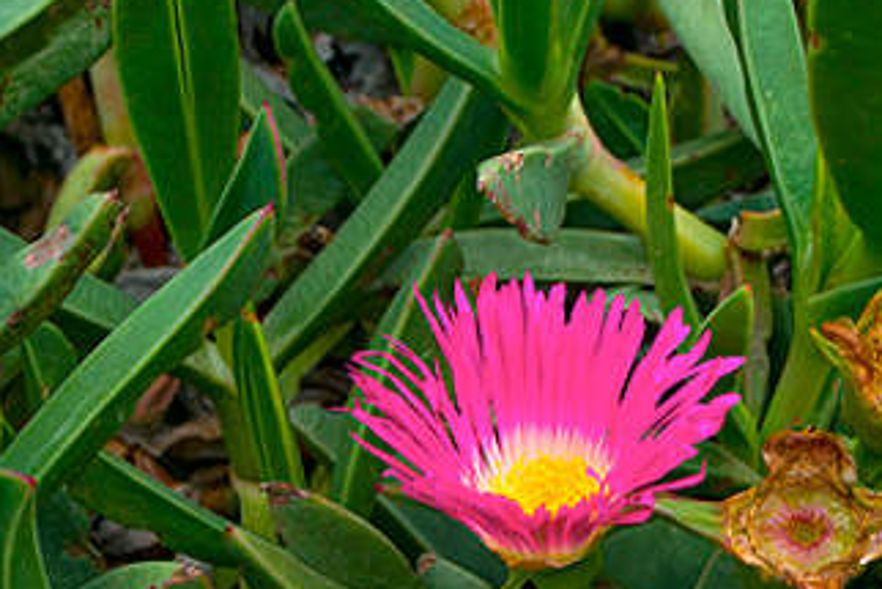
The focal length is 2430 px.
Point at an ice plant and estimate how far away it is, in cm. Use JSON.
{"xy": [543, 442], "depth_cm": 36.4}
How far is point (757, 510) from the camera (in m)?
0.328
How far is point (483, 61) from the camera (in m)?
0.391
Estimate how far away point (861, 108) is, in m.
0.325
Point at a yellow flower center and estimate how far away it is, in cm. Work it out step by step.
Position in the image: (543, 480)
Edges: (486, 483), (598, 480)
Span in the image = √((598 − 486)² + (483 − 480)²) = 112 px
Physical span ≈ 1.7 cm
Depth = focal length × physical span ÷ span in the image = 2430 × 1.7 ÷ 112 = 36.9 cm
